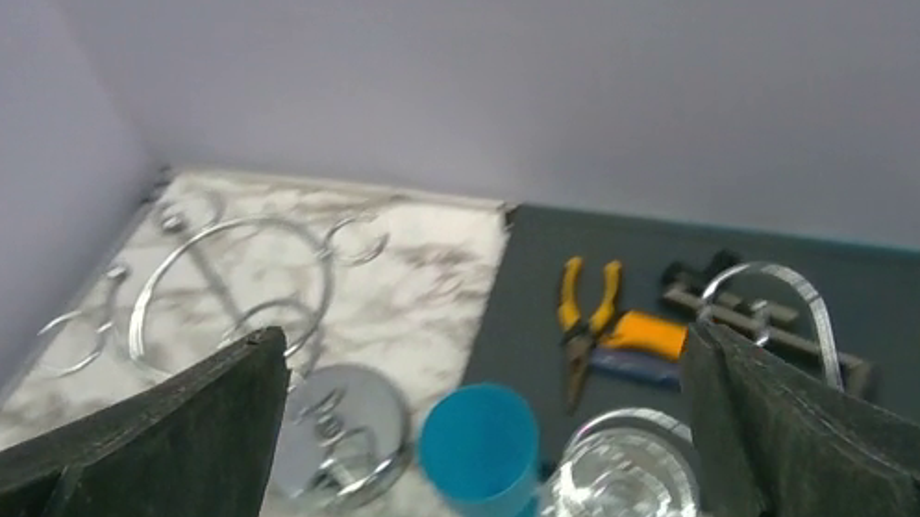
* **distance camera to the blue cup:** 55.5 centimeters
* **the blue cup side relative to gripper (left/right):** left
